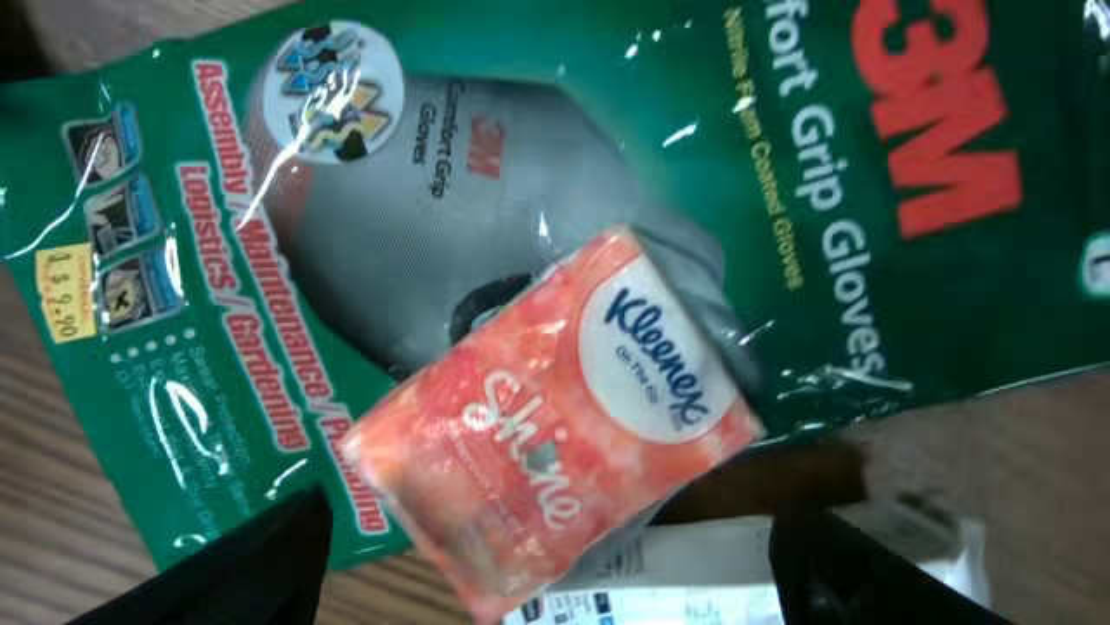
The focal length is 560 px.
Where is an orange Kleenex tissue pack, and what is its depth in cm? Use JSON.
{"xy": [555, 426], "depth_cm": 11.0}
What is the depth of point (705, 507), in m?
0.159
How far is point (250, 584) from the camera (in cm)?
7.2
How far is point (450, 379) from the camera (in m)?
0.113
